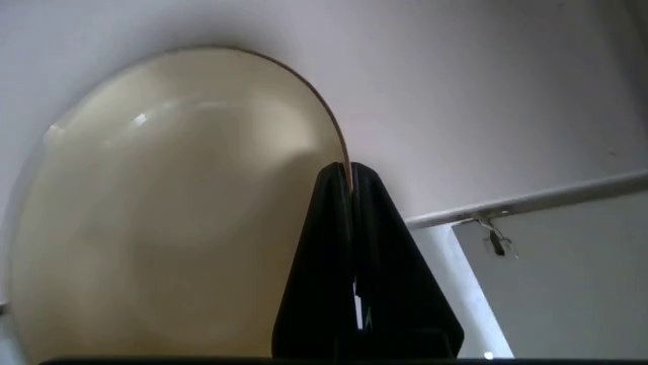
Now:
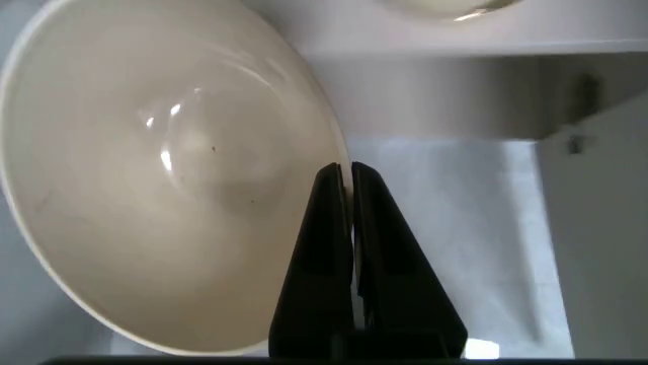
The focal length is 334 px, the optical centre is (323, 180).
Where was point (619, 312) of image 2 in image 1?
out of view
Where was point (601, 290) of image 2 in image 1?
out of view
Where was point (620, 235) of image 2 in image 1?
out of view
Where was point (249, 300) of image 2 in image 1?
out of view
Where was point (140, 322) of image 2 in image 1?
out of view
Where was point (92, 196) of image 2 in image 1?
out of view
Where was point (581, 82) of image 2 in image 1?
hidden
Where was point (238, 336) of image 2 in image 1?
out of view
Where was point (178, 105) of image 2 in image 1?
out of view
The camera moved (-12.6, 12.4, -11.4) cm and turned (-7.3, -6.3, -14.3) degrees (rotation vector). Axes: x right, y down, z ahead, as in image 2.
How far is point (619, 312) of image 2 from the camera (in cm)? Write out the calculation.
Match in image 1: out of view, so can't triangulate
Estimated depth ≈ 36.2 cm
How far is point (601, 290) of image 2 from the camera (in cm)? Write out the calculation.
Match in image 1: out of view, so can't triangulate
Estimated depth ≈ 38.4 cm
